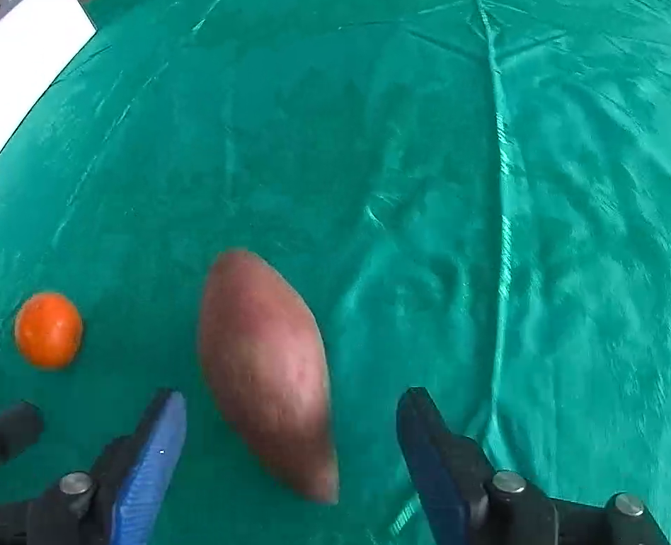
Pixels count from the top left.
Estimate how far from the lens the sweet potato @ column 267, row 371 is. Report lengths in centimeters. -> 11.2 centimeters
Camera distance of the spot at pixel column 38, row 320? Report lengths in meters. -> 0.153 meters
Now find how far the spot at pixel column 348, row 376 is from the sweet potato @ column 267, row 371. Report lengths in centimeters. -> 3.8 centimeters
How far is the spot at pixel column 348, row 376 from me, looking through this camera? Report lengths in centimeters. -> 14.1 centimeters
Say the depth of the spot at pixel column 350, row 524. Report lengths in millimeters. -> 115 millimeters
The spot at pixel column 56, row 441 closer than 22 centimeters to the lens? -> yes
